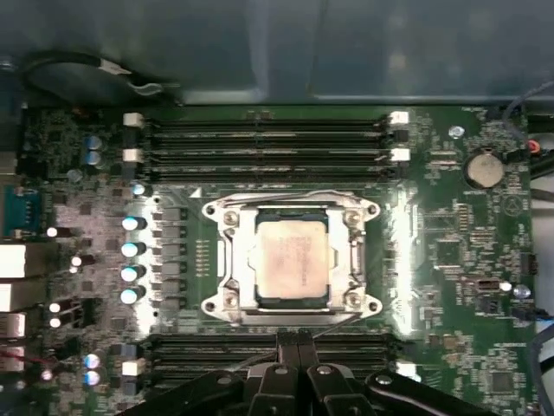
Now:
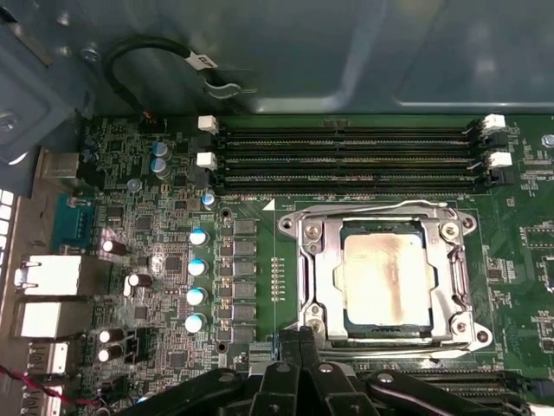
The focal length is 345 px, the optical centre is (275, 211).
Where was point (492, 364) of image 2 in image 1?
[379, 328]
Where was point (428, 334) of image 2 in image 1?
[326, 306]
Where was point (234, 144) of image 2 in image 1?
[163, 136]
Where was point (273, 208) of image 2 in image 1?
[198, 195]
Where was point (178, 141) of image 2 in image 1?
[113, 133]
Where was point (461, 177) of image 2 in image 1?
[370, 167]
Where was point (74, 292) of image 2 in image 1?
[22, 275]
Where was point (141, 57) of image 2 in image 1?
[56, 67]
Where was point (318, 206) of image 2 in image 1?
[239, 194]
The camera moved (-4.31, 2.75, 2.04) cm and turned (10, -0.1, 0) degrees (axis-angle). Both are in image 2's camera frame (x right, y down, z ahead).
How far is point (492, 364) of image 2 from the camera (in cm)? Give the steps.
In image 1: (379, 328)
Lens distortion: small
With the camera's turn undone = (379, 328) rotated by (-10, 0.1, 0) degrees = (388, 400)
Disparity in x = 388 − 492 = -104 px
Pixels from centre = 388 − 275 = 113 px
Depth = (focal length × move right − pixels from centre × move ahead) / disparity = (345 × (-4.31) − 113 × 2.04) / (-104) = (-1486.95 − 230.52) / (-104) = -1717.47 / (-104) = 16.5 cm
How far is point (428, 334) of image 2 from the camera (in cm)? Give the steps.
In image 1: (326, 306)
Lens distortion: small
With the camera's turn undone = (326, 306) rotated by (-10, 0.1, 0) degrees = (330, 375)
Disparity in x = 330 − 428 = -98 px
Pixels from centre = 330 − 275 = 55 px
Depth = (focal length × move right − pixels from centre × move ahead) / disparity = (345 × (-4.31) − 55 × 2.04) / (-98) = (-1486.95 − 112.2) / (-98) = -1599.15 / (-98) = 16.3 cm
